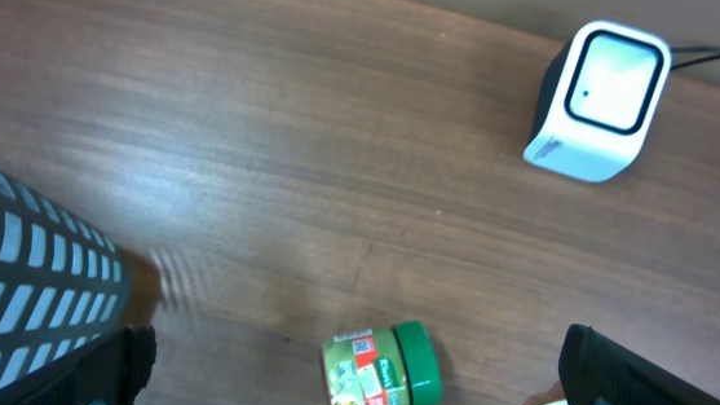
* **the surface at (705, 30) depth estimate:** 0.418 meters
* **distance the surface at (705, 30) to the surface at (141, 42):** 0.579 meters
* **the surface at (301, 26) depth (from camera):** 0.459 meters
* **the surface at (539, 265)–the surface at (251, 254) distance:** 0.275 meters
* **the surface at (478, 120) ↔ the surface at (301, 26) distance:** 0.219 meters
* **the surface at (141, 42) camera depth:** 0.442 meters
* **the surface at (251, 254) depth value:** 0.391 meters
